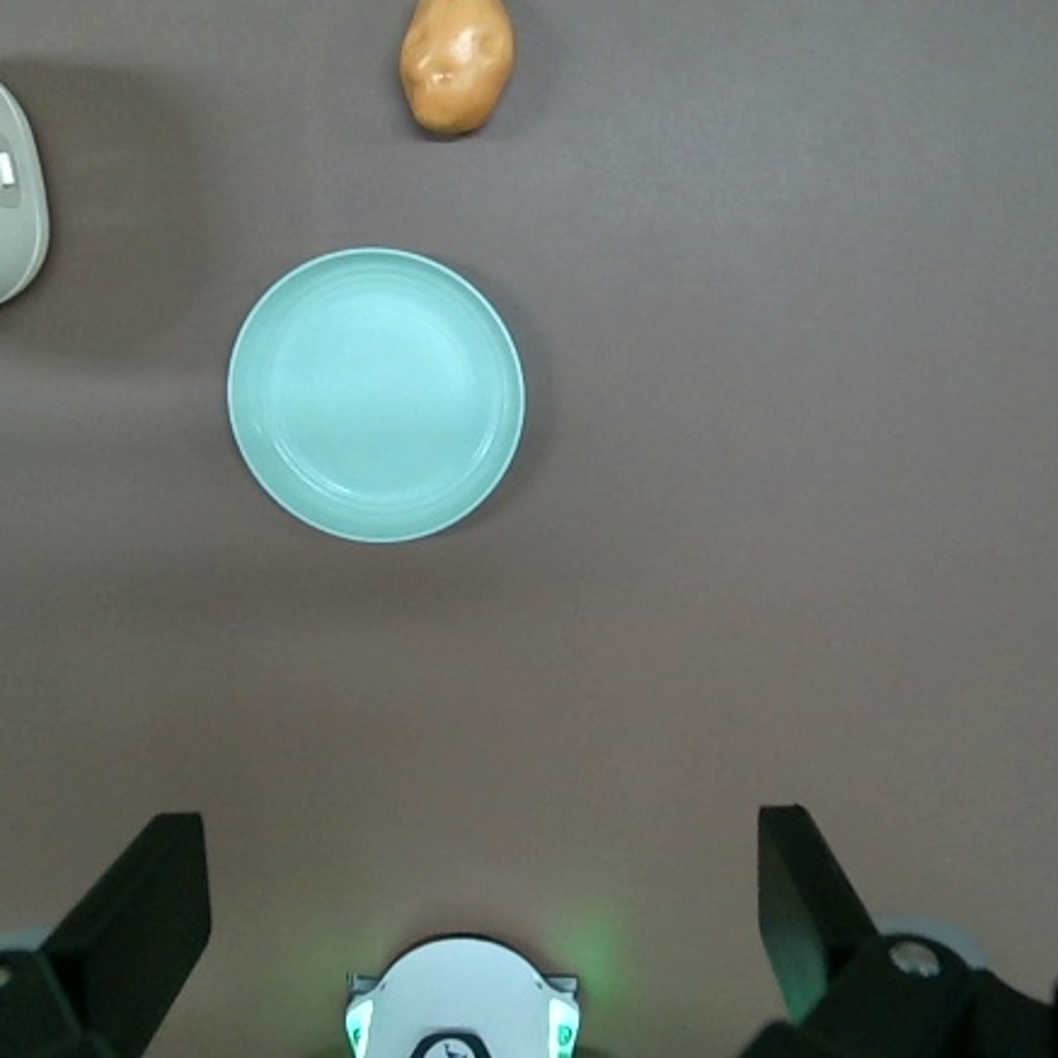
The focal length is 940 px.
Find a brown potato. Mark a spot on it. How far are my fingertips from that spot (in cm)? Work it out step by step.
Where the fingertips would meet: at (492, 799), depth ≈ 15.5 cm
Brown potato: at (456, 52), depth ≈ 54.9 cm
Ahead = object depth - fingertip depth = 54.9 - 15.5 = 39.4 cm
Right of the fingertips ≈ -4.6 cm
Down from the fingertips ≈ -30.6 cm
Distance = √(ahead² + right² + down²) = √(39.4² + (-4.6)² + (-30.6)²) = 50.1 cm
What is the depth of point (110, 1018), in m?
0.108
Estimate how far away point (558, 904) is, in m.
0.734
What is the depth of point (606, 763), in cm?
70.8
